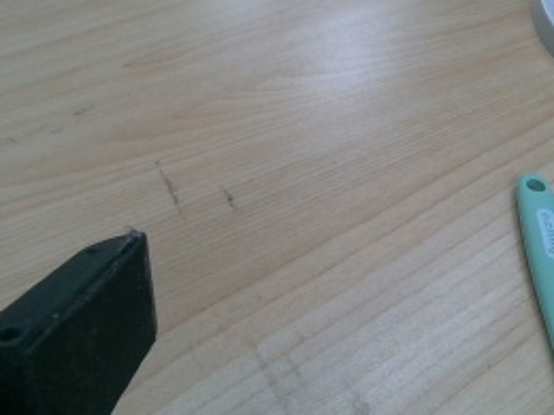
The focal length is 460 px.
What distance separates the surface at <446, 235> from the camera?
I'd say 18.7 cm.
Distance of the surface at <497, 130> from the lens?
Maybe 22.3 cm.
How distant is the surface at <45, 71> from the surface at <497, 130>?
Straight line: 24.6 cm.
what is distance of the surface at <45, 71> to the camera
Roughly 27.2 cm.
Distance from camera to the surface at <518, 358>: does it exceed 30 cm?
No
camera distance: the surface at <145, 126> less than the surface at <452, 377>?
No
Give me the depth of the surface at <454, 152>.
Maybe 21.6 cm.
What's the as-the-crow-flies distance from the surface at <454, 152> to the surface at <452, 377>?
Straight line: 11.0 cm.
